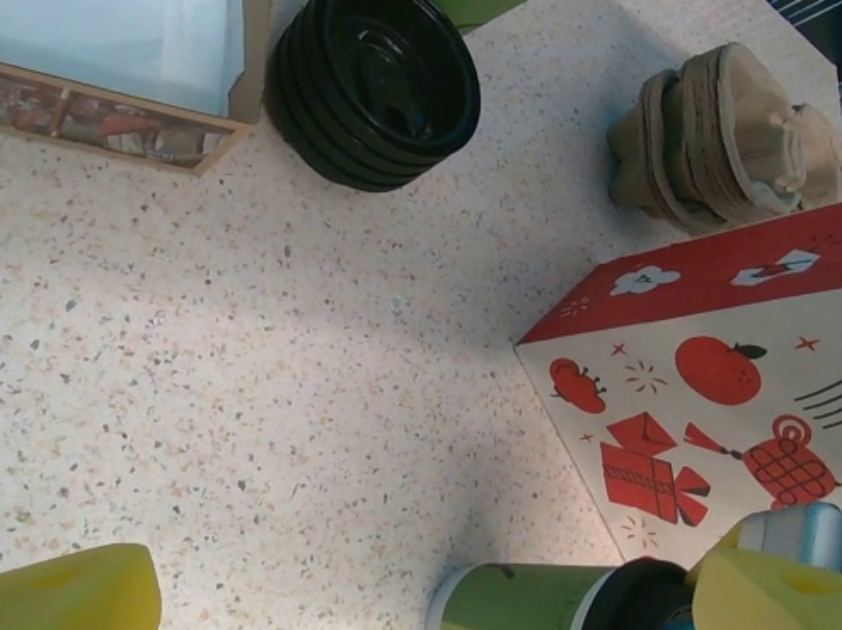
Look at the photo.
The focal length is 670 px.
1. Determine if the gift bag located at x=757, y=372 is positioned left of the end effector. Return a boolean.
False
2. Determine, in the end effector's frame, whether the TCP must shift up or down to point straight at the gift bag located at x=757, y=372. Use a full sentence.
For pointing at the gift bag located at x=757, y=372, the required vertical shift in the end effector's frame is down.
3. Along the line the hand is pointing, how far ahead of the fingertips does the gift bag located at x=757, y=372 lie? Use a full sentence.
Ignoring sideways offset, the gift bag located at x=757, y=372 is ahead of the fingertips along the approach axis by 7.5 inches.
